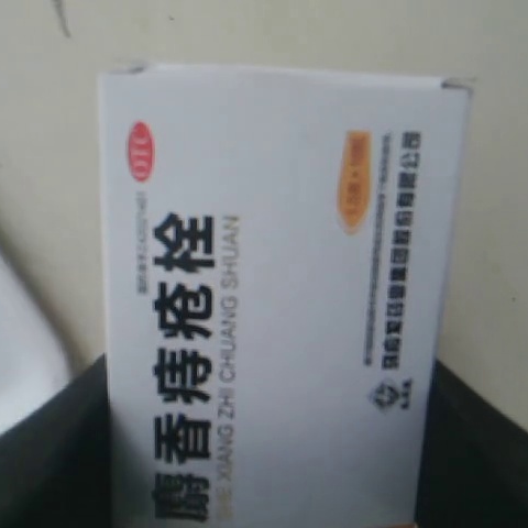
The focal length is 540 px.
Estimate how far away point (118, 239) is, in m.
0.083
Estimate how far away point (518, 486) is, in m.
0.068
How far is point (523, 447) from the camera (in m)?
0.078
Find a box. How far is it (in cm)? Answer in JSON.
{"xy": [279, 200], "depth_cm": 8.1}
